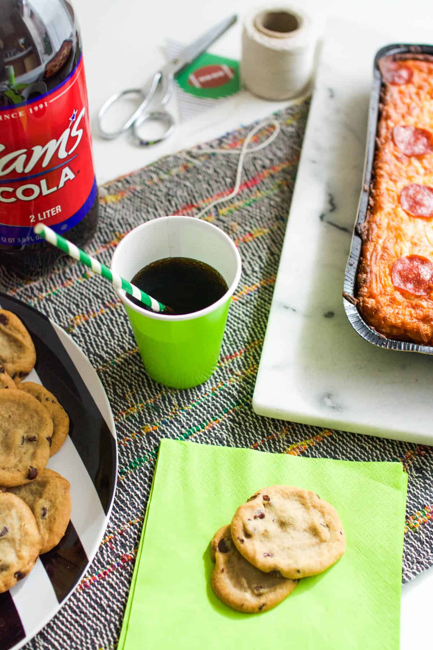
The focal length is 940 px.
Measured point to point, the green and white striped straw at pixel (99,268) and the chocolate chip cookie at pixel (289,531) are 19.0 cm apart.
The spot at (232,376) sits 63.8 cm from the camera.
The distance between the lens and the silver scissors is 77.3 cm.
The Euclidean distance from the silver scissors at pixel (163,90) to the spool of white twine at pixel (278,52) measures 10.2 cm.
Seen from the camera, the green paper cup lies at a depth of 57.4 cm.
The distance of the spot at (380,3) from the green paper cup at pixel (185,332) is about 45.7 cm.
